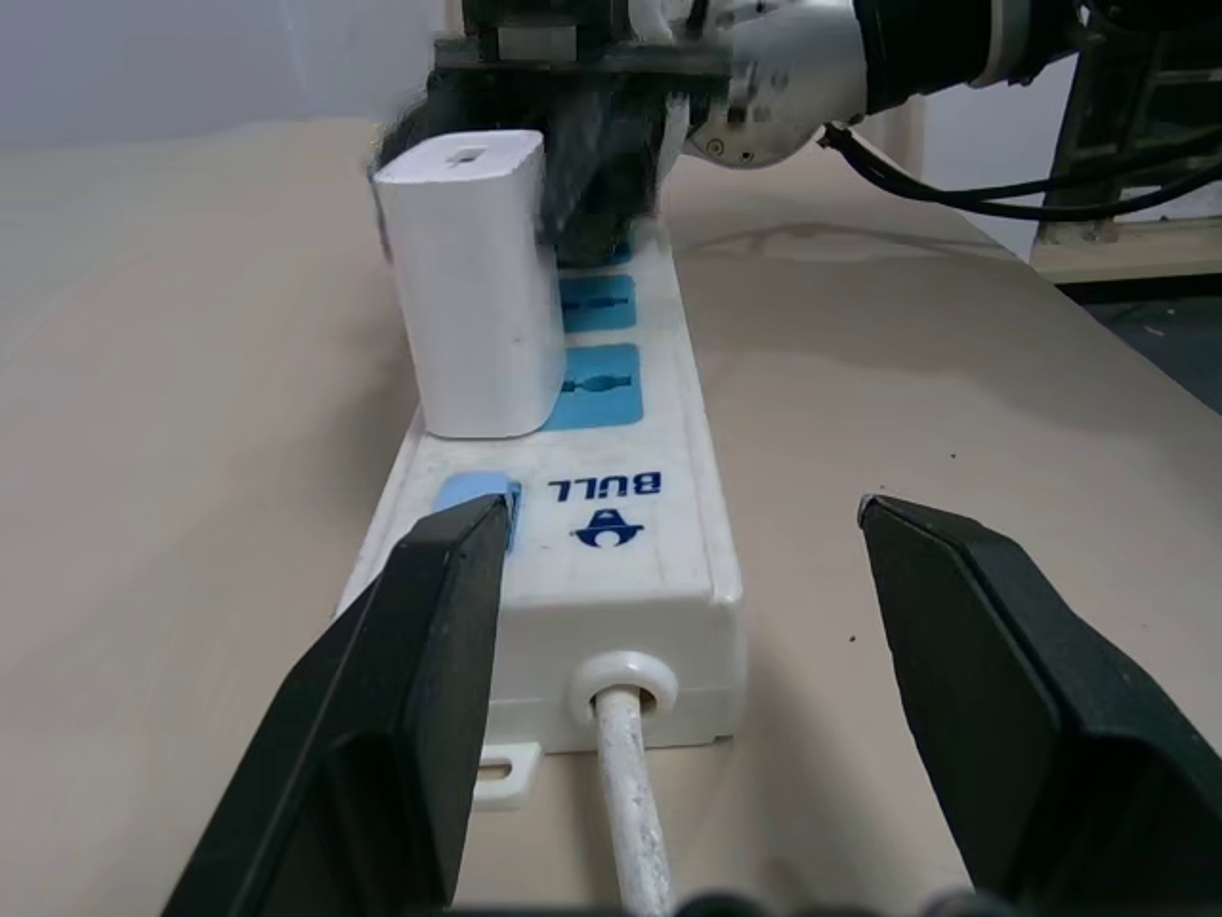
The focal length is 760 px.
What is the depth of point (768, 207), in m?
0.35
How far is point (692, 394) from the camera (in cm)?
14.6
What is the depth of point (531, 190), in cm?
12.5
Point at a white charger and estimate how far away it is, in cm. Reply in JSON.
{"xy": [472, 287], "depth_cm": 12.2}
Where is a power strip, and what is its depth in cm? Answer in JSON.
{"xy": [613, 553], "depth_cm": 11.0}
